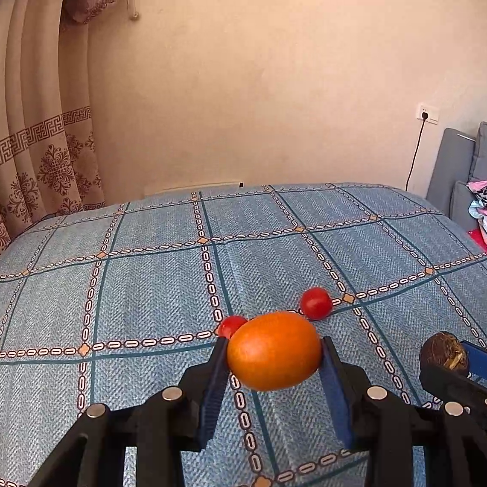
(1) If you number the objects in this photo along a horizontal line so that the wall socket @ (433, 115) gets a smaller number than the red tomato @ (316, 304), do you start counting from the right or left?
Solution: Right
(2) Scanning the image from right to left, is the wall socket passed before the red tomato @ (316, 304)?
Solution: Yes
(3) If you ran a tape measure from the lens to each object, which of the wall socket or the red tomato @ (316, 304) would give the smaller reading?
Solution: The red tomato
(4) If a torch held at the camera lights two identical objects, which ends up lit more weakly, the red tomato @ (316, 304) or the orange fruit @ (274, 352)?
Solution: The red tomato
